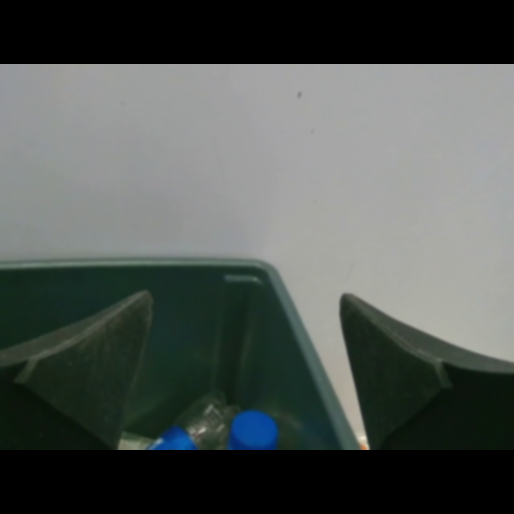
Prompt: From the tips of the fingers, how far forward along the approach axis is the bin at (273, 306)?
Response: 6.3 centimetres

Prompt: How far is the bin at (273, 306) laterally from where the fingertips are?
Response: 1.9 centimetres to the right

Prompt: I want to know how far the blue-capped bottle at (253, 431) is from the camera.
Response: 20.5 centimetres

